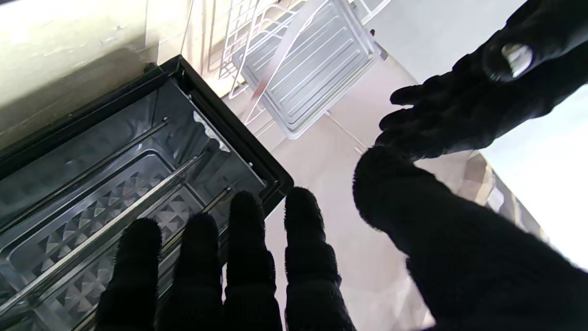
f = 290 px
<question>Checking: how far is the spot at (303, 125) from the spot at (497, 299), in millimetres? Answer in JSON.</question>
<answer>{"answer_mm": 390}</answer>
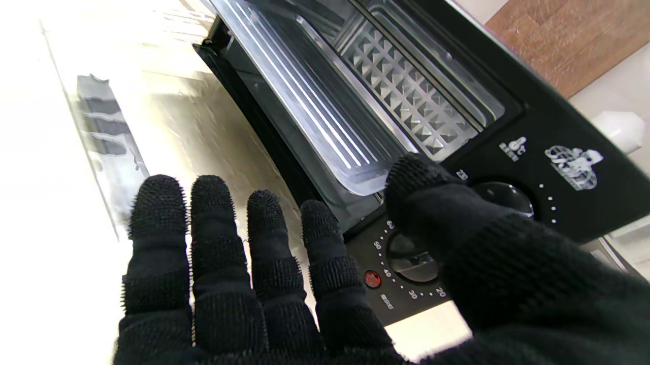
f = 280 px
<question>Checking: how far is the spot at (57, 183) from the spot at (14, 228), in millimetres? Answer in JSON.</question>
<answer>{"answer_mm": 32}</answer>
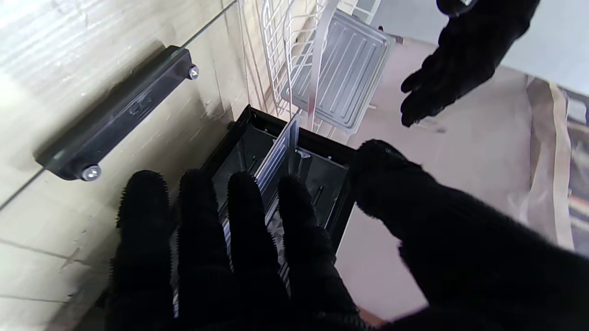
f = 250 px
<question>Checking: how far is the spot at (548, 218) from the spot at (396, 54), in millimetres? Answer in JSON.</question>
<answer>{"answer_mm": 594}</answer>
